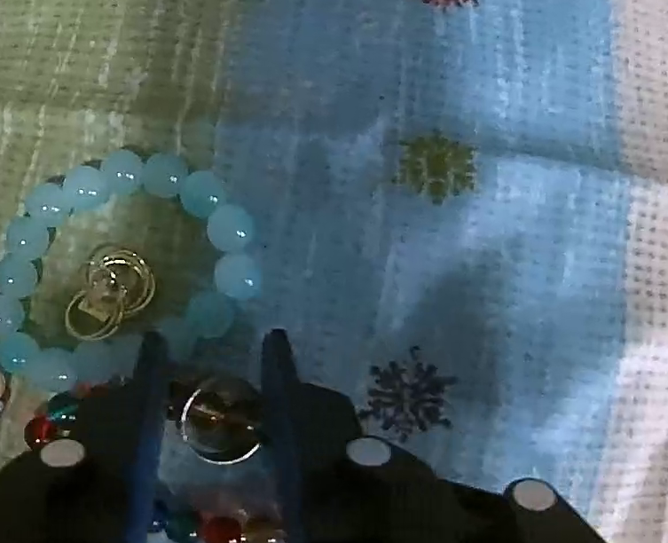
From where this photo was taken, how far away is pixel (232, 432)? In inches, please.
roughly 4.7 inches
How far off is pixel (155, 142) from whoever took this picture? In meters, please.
roughly 0.135 meters
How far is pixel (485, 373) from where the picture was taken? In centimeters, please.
roughly 13.1 centimeters
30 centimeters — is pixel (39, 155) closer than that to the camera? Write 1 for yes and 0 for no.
1
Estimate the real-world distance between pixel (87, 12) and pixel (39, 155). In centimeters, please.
roughly 4.8 centimeters
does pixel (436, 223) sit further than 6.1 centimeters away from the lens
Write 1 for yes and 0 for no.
1
